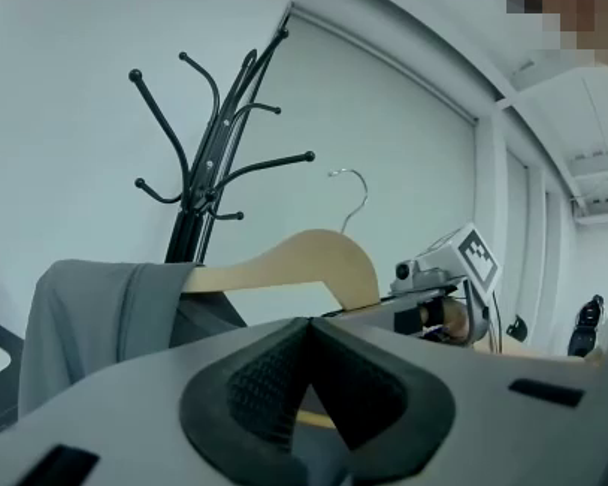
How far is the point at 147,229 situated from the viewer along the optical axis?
61.6 cm

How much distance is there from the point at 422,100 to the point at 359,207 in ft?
3.00

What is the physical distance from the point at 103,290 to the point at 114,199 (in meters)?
0.64

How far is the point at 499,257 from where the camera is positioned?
1.23m

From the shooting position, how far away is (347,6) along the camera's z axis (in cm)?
80.7

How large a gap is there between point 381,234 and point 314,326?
1.02 metres

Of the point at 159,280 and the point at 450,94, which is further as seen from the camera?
the point at 450,94

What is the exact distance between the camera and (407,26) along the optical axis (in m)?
0.89

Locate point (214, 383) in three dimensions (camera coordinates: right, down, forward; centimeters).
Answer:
(-2.3, 3.7, 5.3)

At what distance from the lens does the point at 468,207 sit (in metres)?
1.30

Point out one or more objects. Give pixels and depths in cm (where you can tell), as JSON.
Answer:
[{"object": "hanger", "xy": [293, 262]}, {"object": "rack", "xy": [209, 163], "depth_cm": 39.6}, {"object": "garment", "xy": [97, 313]}]

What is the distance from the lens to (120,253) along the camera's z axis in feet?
1.93

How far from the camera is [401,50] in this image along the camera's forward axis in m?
1.00

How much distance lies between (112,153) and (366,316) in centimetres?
82.8

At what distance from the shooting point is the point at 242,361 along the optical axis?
6.6 cm

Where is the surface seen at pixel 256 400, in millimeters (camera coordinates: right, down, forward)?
(-16, 52, 68)

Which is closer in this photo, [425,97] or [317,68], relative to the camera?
[317,68]

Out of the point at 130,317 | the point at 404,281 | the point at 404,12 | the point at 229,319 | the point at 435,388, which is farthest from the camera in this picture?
the point at 404,12
